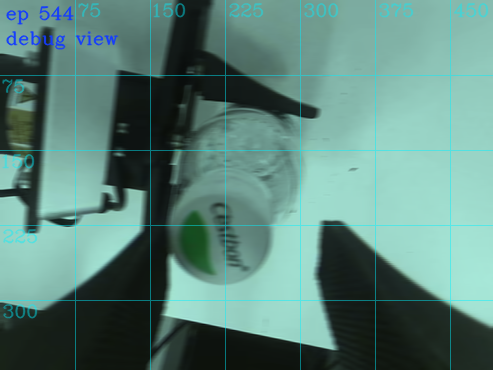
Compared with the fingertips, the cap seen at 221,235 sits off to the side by 0.007 m left.
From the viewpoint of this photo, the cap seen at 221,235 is 0.113 m away.
